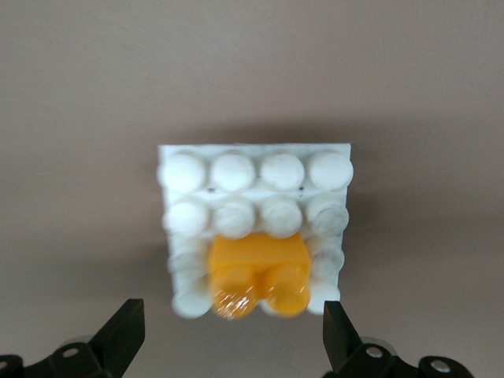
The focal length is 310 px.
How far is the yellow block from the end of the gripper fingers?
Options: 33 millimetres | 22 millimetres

33 millimetres

